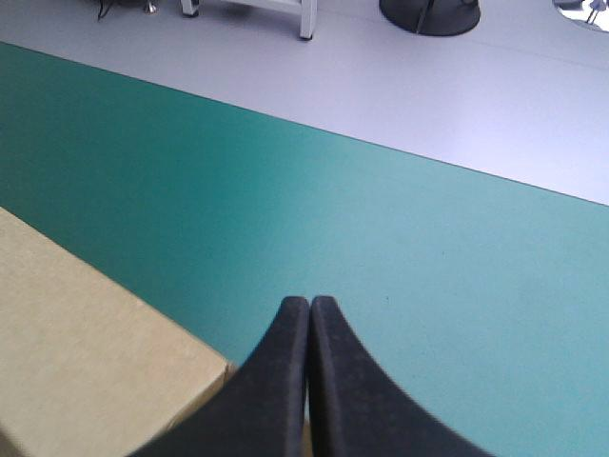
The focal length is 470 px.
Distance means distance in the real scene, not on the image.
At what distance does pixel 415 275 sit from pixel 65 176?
427 millimetres

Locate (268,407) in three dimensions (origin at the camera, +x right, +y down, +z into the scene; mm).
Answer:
(-5, 31, 72)

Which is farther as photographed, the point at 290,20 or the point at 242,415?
the point at 290,20

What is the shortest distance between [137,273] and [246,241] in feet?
0.39

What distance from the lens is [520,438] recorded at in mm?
411

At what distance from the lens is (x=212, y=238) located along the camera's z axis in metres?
0.53

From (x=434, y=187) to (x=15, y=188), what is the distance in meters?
0.50

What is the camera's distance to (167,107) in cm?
65.7

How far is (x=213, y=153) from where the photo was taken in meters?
0.61

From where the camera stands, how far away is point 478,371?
445 mm

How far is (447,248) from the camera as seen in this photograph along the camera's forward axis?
1.743 ft

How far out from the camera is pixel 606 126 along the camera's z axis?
76.4cm

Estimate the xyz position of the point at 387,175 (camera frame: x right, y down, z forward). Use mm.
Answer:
(107, -39, 596)

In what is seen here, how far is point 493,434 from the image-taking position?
1.352ft

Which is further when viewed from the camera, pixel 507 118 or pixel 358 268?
pixel 507 118

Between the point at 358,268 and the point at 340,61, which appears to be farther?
the point at 340,61

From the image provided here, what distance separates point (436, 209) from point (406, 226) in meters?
0.05
